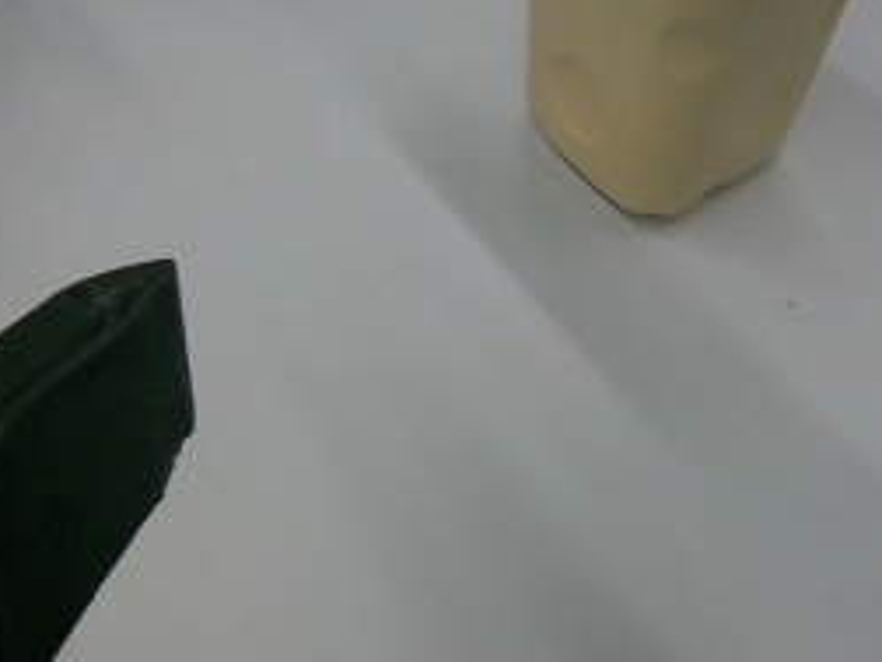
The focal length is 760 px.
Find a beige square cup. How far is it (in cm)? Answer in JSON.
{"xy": [680, 36], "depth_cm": 20.6}
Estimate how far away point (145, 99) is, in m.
0.319
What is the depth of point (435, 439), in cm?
23.2
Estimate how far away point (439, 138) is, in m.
0.305
